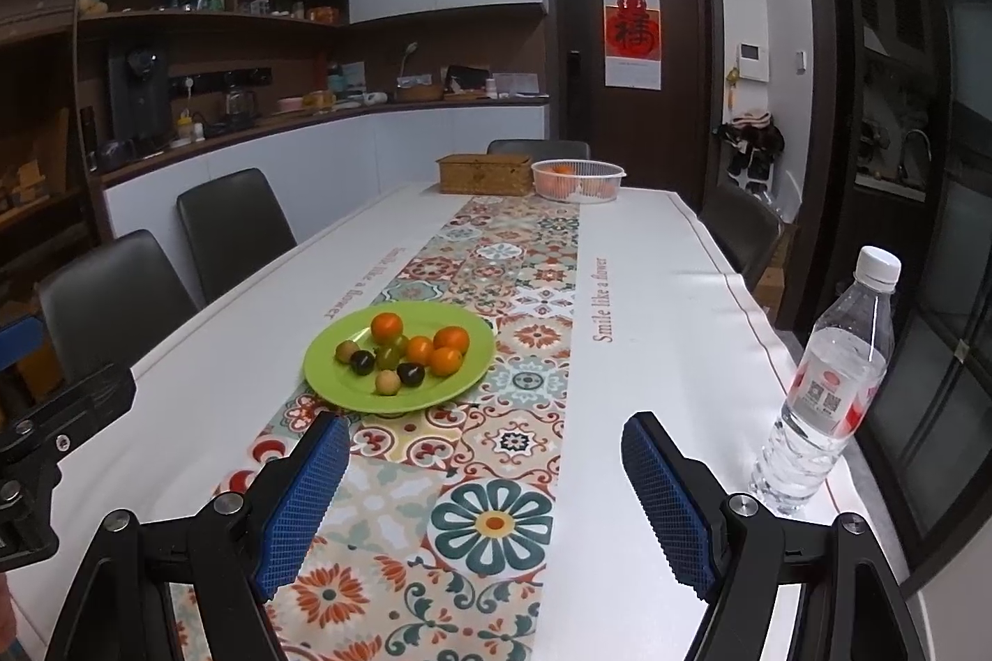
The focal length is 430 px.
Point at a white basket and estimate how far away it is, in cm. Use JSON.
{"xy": [579, 180], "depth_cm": 103.6}
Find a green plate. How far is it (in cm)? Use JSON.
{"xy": [333, 354], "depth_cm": 47.6}
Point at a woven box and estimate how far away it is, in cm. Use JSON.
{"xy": [485, 174], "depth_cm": 114.4}
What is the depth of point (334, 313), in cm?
59.2
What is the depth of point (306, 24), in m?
1.68
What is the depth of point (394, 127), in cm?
206.1
